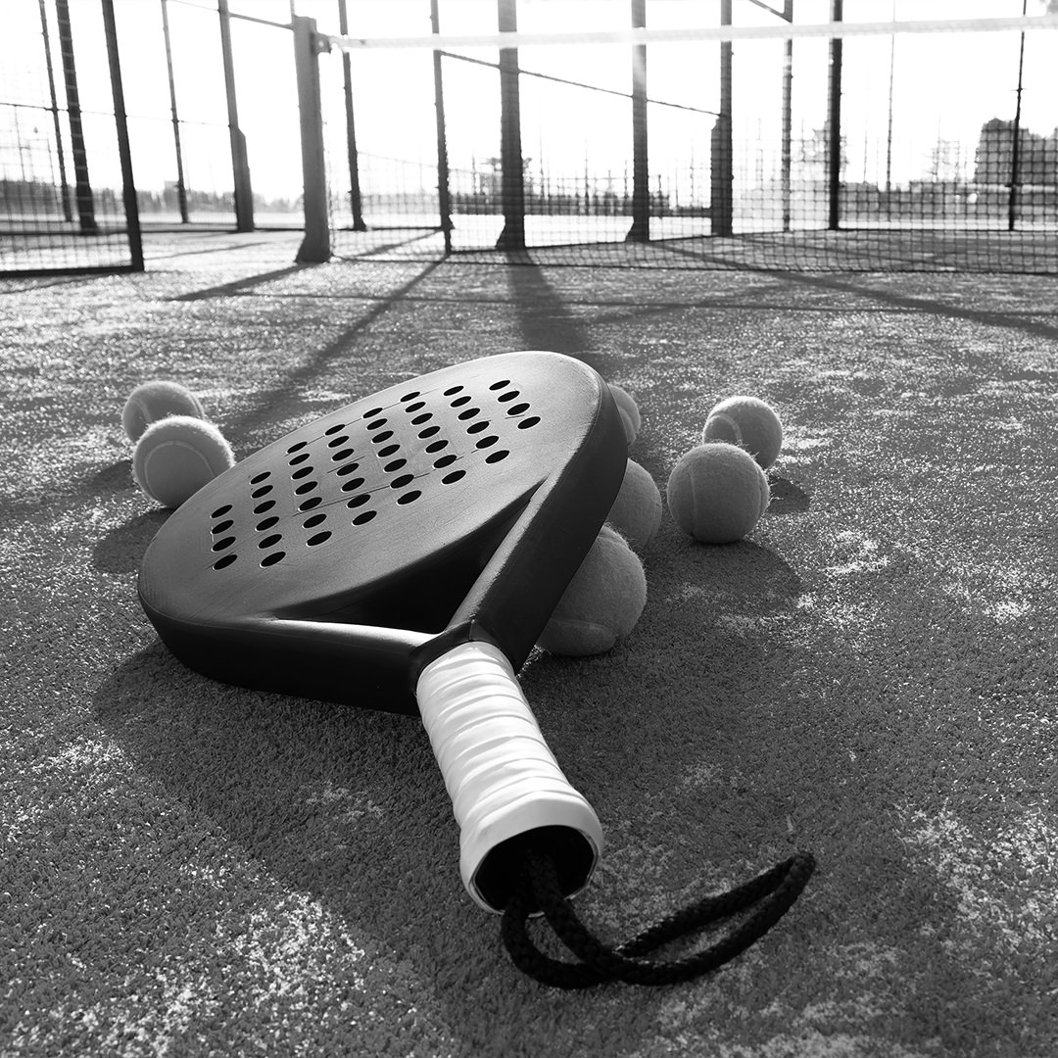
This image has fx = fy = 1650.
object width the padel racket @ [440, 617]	21.8 cm
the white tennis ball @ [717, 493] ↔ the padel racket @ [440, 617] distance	29.6 cm
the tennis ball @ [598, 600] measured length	6.7 cm
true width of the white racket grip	4.2 cm
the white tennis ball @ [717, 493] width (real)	6.5 cm
